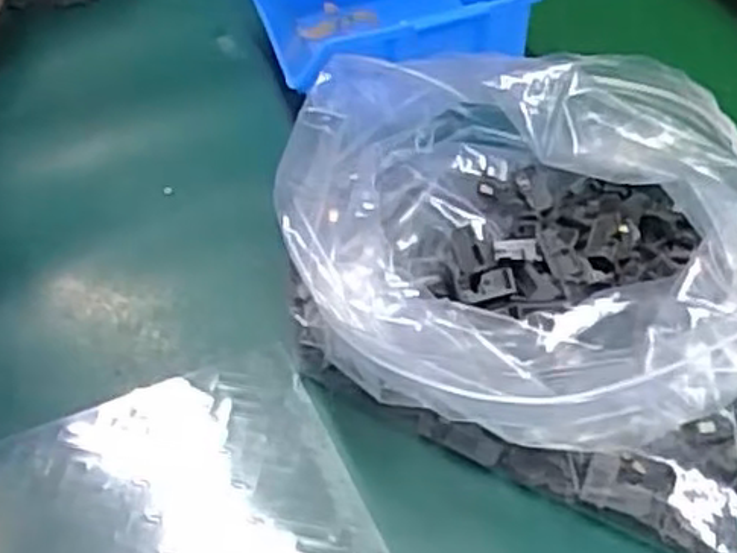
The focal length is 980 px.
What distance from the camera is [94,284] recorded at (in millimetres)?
446

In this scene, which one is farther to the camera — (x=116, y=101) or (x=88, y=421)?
(x=116, y=101)

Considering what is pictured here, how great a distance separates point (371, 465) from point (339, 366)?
4.1 centimetres

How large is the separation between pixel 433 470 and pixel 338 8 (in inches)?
12.15

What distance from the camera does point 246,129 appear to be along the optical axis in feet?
1.689

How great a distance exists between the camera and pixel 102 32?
566mm

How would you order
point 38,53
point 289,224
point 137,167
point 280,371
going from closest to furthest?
point 289,224 < point 280,371 < point 137,167 < point 38,53

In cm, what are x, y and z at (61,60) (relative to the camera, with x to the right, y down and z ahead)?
(-17.2, -12.2, 54.4)

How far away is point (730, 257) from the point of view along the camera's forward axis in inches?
13.04

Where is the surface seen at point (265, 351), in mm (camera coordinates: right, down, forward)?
(-44, 32, 410)

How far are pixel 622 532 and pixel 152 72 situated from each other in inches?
13.86

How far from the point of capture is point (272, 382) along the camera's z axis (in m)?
0.401

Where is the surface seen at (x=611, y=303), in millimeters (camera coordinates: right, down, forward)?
(90, 10, 362)

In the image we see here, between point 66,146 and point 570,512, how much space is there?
1.023ft

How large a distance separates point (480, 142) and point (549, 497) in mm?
157

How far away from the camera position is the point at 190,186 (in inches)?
19.26

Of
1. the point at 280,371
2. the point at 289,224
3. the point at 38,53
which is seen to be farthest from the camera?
the point at 38,53

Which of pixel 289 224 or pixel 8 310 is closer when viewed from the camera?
pixel 289 224

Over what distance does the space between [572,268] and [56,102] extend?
297 millimetres

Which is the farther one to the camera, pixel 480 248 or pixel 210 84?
pixel 210 84

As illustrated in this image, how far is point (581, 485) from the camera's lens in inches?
14.01

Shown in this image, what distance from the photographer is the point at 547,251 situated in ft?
1.280

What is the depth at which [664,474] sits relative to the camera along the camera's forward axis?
1.142 ft
